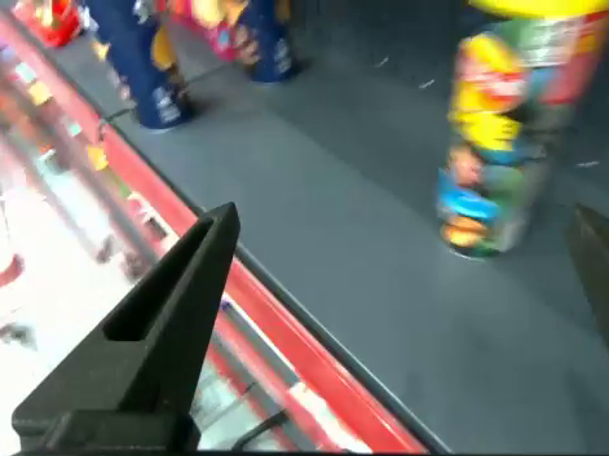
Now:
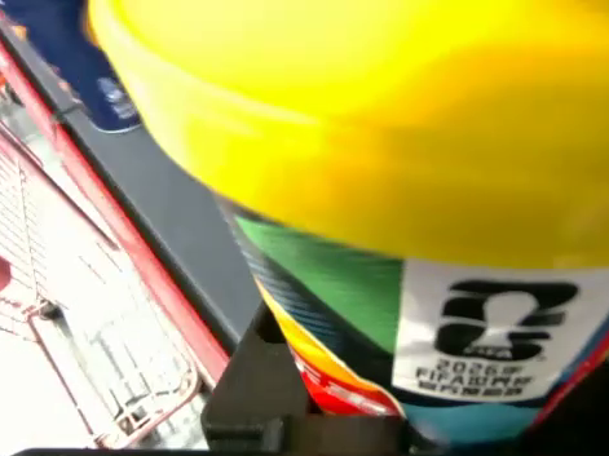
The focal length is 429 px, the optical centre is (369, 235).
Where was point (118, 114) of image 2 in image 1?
[164, 117]
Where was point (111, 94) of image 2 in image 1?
[160, 102]
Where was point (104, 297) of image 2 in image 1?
[78, 318]
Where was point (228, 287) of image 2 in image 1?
[259, 239]
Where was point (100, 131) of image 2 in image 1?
[147, 131]
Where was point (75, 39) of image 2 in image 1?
[144, 57]
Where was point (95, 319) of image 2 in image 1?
[67, 340]
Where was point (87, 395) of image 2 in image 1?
hidden
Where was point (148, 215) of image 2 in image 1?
[191, 191]
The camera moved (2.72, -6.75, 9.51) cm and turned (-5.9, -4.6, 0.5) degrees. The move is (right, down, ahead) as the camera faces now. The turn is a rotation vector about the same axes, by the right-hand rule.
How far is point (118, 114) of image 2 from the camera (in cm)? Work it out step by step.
Same point in image 1: (164, 117)
Lens distortion: small
Corrected for the turn = (164, 117) rotated by (5.9, 4.6, -0.5) degrees = (198, 75)
Shift in x = 198 − 118 = 80 px
Pixels from centre = 198 − 369 = -171 px
Depth = (focal length × move right − pixels from centre × move ahead) / shift = (429 × 2.72 − (-171) × 9.51) / 80 = (1166.88 − (-1626.21)) / 80 = 2793.09 / 80 = 34.9 cm
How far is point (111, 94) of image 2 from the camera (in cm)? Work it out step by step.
Same point in image 1: (160, 102)
Lens distortion: small
Corrected for the turn = (160, 102) rotated by (5.9, 4.6, -0.5) degrees = (193, 59)
Shift in x = 193 − 111 = 82 px
Pixels from centre = 193 − 369 = -176 px
Depth = (focal length × move right − pixels from centre × move ahead) / shift = (429 × 2.72 − (-176) × 9.51) / 82 = (1166.88 − (-1673.76)) / 82 = 2840.64 / 82 = 34.6 cm
